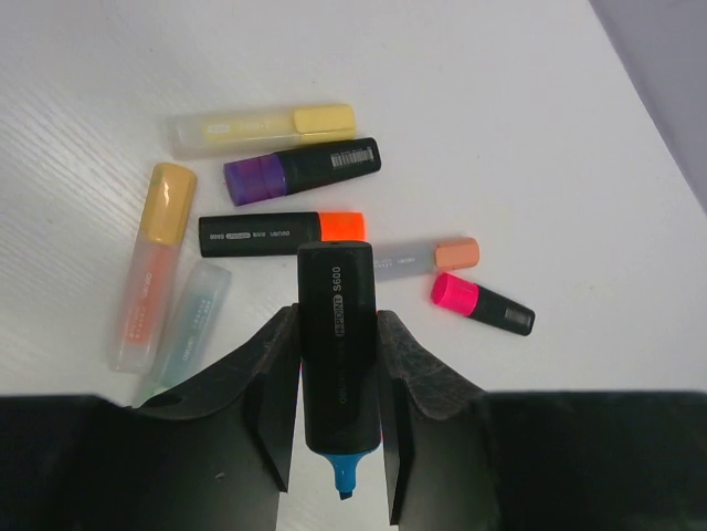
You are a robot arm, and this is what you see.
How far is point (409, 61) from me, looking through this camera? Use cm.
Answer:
31.2
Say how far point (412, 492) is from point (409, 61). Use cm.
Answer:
30.9
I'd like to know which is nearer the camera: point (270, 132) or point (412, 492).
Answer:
point (412, 492)
